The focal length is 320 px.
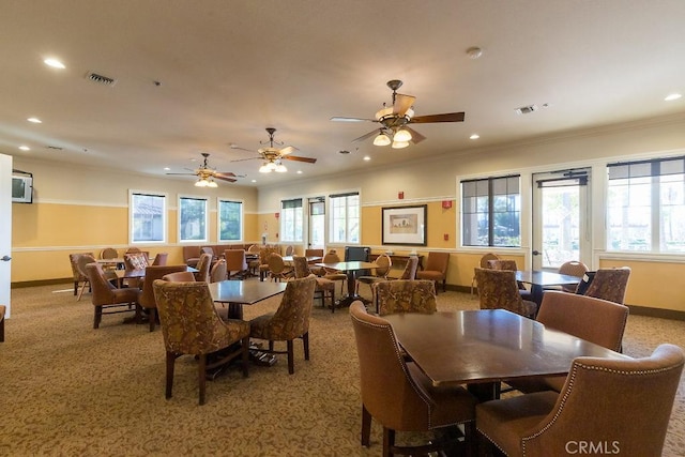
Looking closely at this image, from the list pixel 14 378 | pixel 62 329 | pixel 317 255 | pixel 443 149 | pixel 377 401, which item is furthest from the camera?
pixel 317 255

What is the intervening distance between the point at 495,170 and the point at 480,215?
0.96 metres

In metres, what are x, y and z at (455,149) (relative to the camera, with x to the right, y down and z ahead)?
(2.36, -1.66, 6.76)

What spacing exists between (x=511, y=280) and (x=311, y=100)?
128 inches

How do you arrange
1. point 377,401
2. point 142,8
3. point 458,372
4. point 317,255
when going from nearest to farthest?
point 458,372 → point 377,401 → point 142,8 → point 317,255

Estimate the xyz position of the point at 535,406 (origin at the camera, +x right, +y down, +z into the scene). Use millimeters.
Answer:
(965, 887, 1614)

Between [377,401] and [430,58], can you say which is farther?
[430,58]

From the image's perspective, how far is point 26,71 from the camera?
341cm

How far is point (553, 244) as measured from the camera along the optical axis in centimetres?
596

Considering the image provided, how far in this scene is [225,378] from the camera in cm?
303

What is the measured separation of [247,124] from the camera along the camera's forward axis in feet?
16.7

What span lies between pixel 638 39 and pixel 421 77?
1.90 m

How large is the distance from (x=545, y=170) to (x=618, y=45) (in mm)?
3231

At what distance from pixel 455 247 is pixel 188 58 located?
5.97 metres

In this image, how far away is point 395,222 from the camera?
8.12 metres

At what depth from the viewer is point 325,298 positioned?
6203 millimetres

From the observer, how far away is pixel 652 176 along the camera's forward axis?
5.04 meters

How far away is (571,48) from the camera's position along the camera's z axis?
9.96 ft

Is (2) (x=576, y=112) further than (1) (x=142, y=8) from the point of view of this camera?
Yes

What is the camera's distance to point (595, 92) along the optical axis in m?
4.01

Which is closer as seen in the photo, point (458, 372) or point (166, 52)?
point (458, 372)

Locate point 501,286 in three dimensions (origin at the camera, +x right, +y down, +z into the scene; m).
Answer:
(1.79, 0.65, 3.65)

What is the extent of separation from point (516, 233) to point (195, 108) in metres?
6.02
